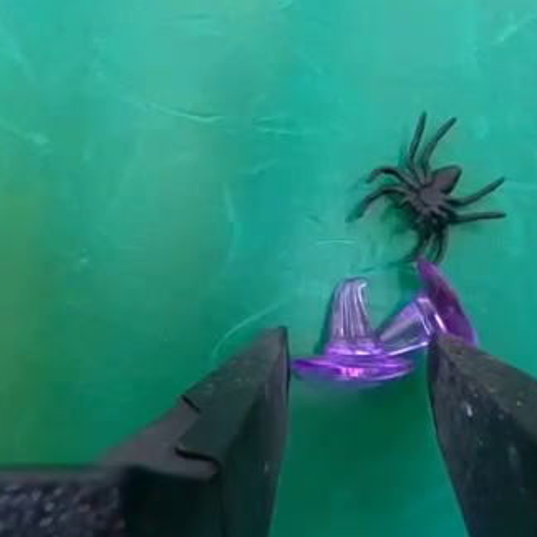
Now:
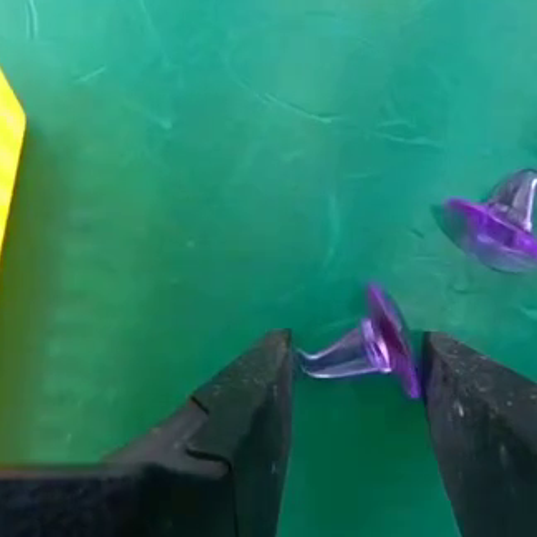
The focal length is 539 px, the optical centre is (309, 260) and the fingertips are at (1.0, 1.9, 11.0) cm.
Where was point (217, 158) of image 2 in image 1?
[102, 167]
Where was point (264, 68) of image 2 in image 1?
[137, 70]
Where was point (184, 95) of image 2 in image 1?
[55, 105]
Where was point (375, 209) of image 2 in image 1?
[270, 201]
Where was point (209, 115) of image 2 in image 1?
[85, 123]
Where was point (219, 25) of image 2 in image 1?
[84, 32]
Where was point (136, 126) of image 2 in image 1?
[3, 143]
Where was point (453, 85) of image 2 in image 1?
[328, 73]
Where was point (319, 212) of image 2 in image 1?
[215, 209]
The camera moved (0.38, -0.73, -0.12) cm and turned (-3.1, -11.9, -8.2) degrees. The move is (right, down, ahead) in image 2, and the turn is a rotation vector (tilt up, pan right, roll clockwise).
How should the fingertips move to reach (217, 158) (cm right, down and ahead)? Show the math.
Match in image 1: (102, 167)
Lens distortion: small
Without the rotation = (102, 167) rotated by (3.1, 11.9, 8.2) degrees = (237, 123)
Parallax in y = 123 − 158 = -35 px
Pixels from centre = 123 − 260 = -137 px
Depth = (focal length × move down − pixels from centre × move ahead) / parallax = (539 × (-0.73) − (-137) × (-0.12)) / (-35) = (-393.47 − 16.44) / (-35) = -409.91 / (-35) = 11.7 cm
Right of the camera = (x − centre x) × depth / focal length = (217 − 309) × 11.7 / 539 = -2.0 cm
Down from the camera = (y − centre y) × depth / focal length = (158 − 260) × 11.7 / 539 = -2.2 cm
From the fingertips = (right, down, depth) − fingertips = (-2.0, -2.2, 11.7) − (1.0, 1.9, 11.0) = (-3.0, -4.1, 0.7) cm
Is that point where the fingertips would close? no
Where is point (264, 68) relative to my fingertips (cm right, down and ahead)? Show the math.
Match in image 1: (137, 70)
Lens distortion: small
Without the rotation = (137, 70) rotated by (3.1, 11.9, 8.2) degrees = (282, 30)
Parallax in y = 30 − 68 = -38 px
Pixels from centre = 30 − 260 = -230 px
Depth = (focal length × move down − pixels from centre × move ahead) / parallax = (539 × (-0.73) − (-230) × (-0.12)) / (-38) = (-393.47 − 27.6) / (-38) = -421.07 / (-38) = 11.1 cm
Right of the camera = (x − centre x) × depth / focal length = (264 − 309) × 11.1 / 539 = -0.9 cm
Down from the camera = (y − centre y) × depth / focal length = (68 − 260) × 11.1 / 539 = -4.0 cm
From the fingertips = (right, down, depth) − fingertips = (-0.9, -4.0, 11.1) − (1.0, 1.9, 11.0) = (-1.9, -5.9, 0.1) cm
Is that point where the fingertips would close? no
